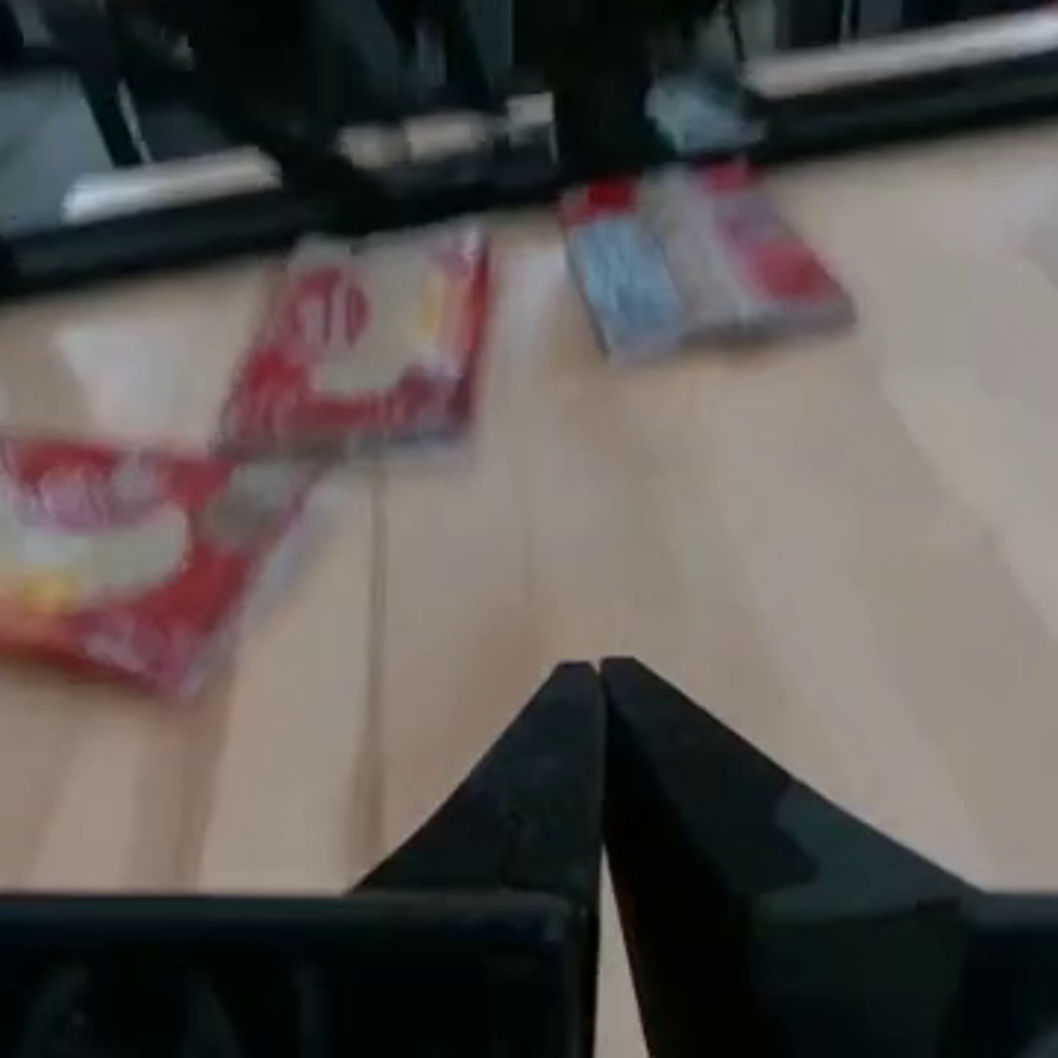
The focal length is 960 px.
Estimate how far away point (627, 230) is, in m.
0.45
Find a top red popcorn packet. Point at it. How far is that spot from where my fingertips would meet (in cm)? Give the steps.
Where the fingertips would meet: pixel (592, 695), depth ≈ 10.9 cm
Top red popcorn packet: pixel (360, 365), depth ≈ 38.9 cm
Ahead = object depth - fingertip depth = 38.9 - 10.9 = 28.0 cm
Right of the fingertips ≈ -6.8 cm
Down from the fingertips ≈ -8.7 cm
Straight-line distance = √(ahead² + right² + down²) = √(28.0² + (-6.8)² + (-8.7)²) = 30.1 cm
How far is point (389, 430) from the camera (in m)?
0.36
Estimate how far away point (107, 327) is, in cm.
48.3
